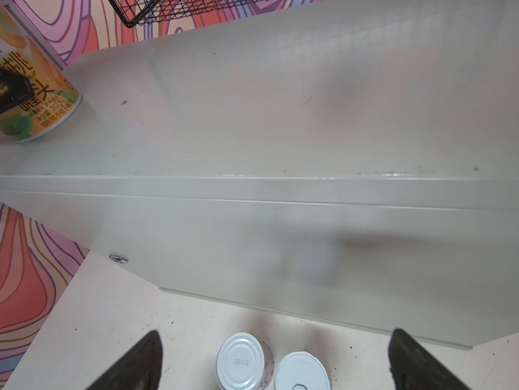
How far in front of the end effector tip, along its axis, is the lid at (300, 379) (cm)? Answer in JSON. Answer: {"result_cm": 12.6}
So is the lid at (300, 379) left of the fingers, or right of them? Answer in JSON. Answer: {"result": "right"}
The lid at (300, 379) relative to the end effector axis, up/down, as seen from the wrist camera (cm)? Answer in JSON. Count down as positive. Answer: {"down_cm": 24.8}
